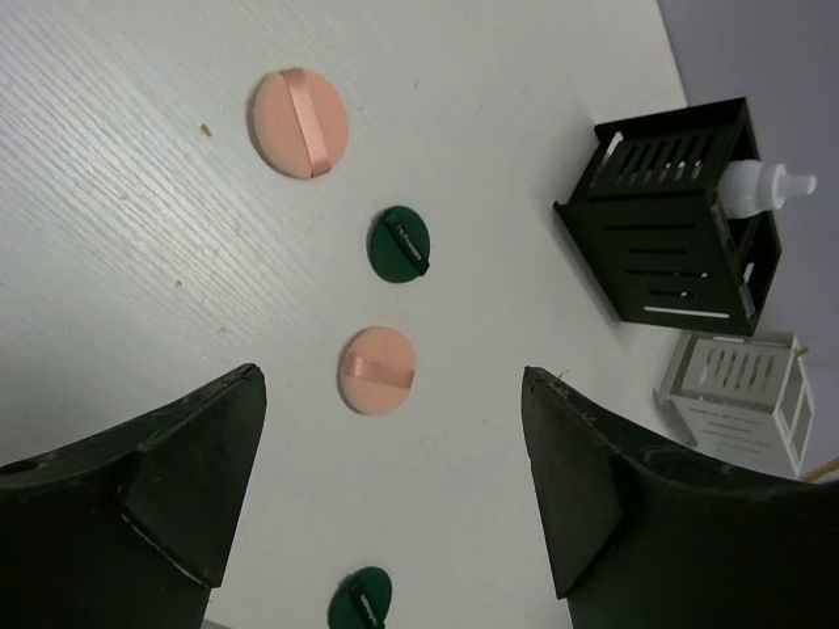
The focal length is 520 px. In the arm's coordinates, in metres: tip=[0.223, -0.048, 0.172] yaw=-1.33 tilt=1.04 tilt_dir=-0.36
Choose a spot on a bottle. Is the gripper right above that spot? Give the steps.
Bottle: pixel (755, 186)
Spot straight below the gripper: (186, 330)
Gap right in the picture ≈ 0.353 m
Gap up in the picture ≈ 0.093 m
Picture right, in the arm's axes = (cos(yaw), sin(yaw)) = (cos(-1.33), sin(-1.33)) = (0.238, -0.971)
Picture up, in the arm's axes = (-sin(yaw), cos(yaw)) = (0.971, 0.238)
Move = gap right * picture right + gap up * picture up = 0.353 * (0.238, -0.971) + 0.093 * (0.971, 0.238) = (0.174, -0.321) m
Goal = tip + move = (0.223, -0.048) + (0.174, -0.321) = (0.397, -0.369) m
Length of the move = sqrt(0.174^2 + (-0.321)^2) = 0.365 m
Lined up (within 0.02 m)? 0.365 >= 0.02, so no
